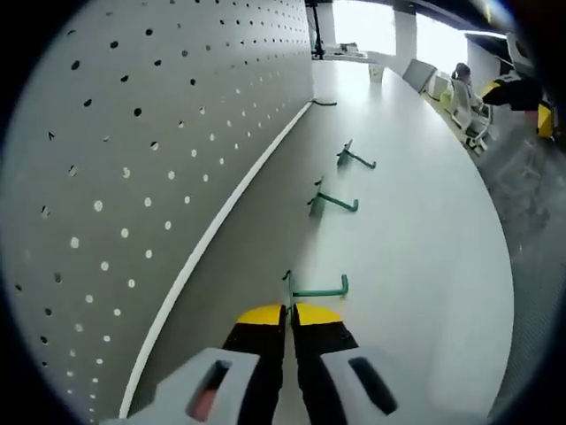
Please report the distance between the lens and the desk at [424, 247]. Reply in plain English.

The z-distance from the camera to the desk at [424, 247] is 133mm.

In this photo, does the pegboard at [158, 133] lie less than 40mm from the point the shot was taken from? Return a boolean.

False

depth from camera for the surface at [246, 327]
Reply in plain English.

Seen from the camera, the surface at [246, 327] lies at a depth of 75mm.

Estimate the distance from the camera to the surface at [411, 150]. Reply in plain English.

The surface at [411, 150] appears at a camera distance of 225mm.

